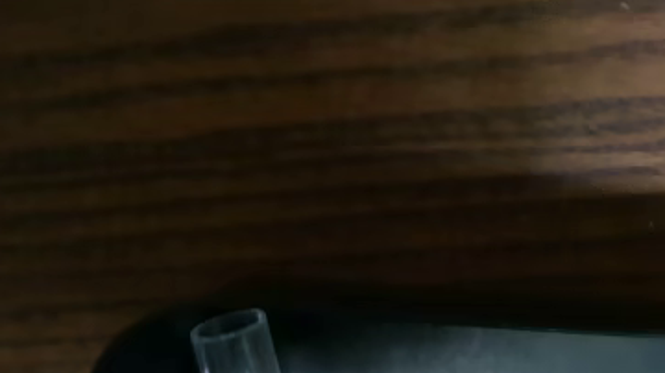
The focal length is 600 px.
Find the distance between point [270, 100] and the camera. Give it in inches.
5.4 in from the camera.

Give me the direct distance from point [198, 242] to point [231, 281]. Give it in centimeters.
Approximately 1.2 cm.

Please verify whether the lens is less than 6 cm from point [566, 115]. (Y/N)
N

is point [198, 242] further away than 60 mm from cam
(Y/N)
Y

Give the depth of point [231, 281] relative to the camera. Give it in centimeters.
14.0 cm, roughly.

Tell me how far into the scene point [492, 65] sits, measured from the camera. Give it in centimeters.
It's roughly 13.3 cm from the lens.

